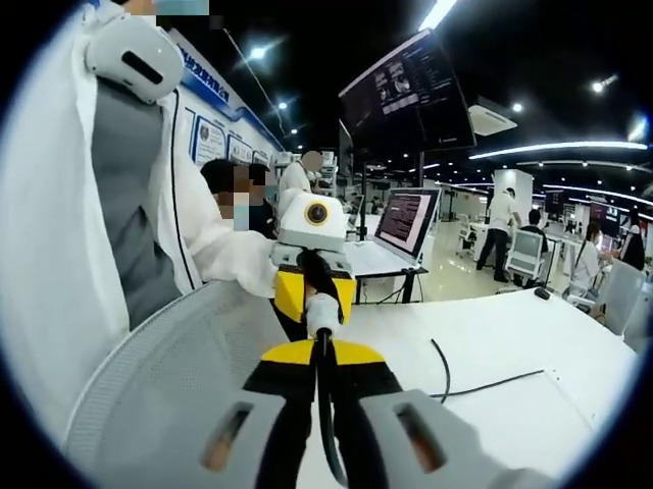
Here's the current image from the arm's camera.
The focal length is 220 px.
Depth estimate for pixel (434, 379), please. No need to be exact. Spell it out. Answer: thirty-four centimetres
Depth estimate for pixel (448, 266), please. No need to be exact. Spell it out. Answer: three hundred forty-four centimetres
Depth estimate for pixel (392, 111), please. No need to be exact. Spell it out. Answer: sixty centimetres
Depth estimate for pixel (506, 201), please. No need to be exact. Spell it out. Answer: two hundred fifty-one centimetres
Depth estimate for pixel (362, 268), please. No need to be exact. Spell it out. Answer: sixty-one centimetres
Depth estimate for pixel (243, 119), please. No need to be exact. Spell it out. Answer: two hundred sixty-four centimetres
